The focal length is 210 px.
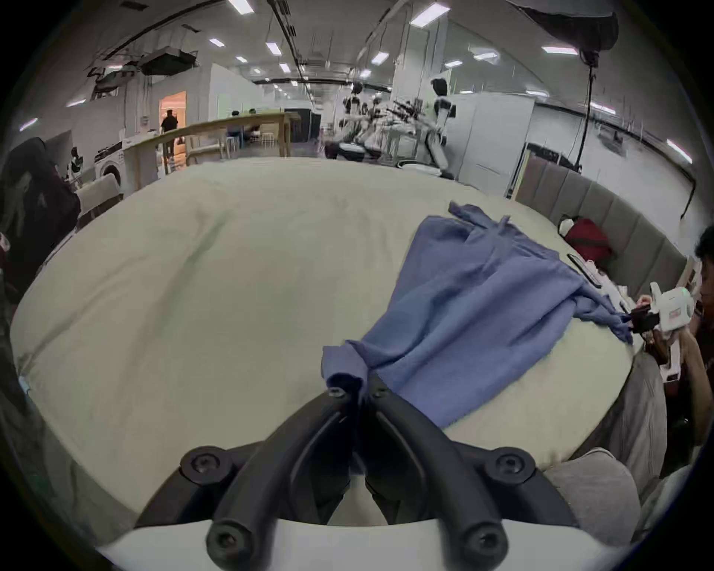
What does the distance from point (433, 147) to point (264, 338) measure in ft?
9.16

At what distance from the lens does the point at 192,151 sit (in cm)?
181.5

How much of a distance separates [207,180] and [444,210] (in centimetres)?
67.9

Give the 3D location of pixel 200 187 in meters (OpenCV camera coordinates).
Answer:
(-0.423, -0.268, 0.430)

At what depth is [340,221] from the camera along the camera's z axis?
0.31 metres

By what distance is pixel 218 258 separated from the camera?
20.1 cm

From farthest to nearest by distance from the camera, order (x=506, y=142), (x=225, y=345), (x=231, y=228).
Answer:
(x=506, y=142), (x=231, y=228), (x=225, y=345)

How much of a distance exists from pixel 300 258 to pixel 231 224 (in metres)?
0.14

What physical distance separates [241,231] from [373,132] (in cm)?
503.9

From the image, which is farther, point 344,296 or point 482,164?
point 482,164

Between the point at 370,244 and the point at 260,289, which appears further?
the point at 370,244

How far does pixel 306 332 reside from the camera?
15.0 cm

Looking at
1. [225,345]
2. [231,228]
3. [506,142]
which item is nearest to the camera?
[225,345]

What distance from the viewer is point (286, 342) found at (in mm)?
140

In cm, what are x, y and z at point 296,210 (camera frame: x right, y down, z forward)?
(-9.9, -12.3, 32.1)

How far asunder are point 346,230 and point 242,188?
0.33 meters

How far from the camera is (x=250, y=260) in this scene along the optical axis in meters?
0.21

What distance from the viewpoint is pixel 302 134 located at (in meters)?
6.33

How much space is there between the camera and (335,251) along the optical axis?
0.786ft

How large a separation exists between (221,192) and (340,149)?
11.064ft

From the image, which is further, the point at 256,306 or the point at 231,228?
the point at 231,228

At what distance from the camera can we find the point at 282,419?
10.1 centimetres

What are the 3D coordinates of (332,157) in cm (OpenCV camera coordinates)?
(-42.1, -219.5, 317.4)
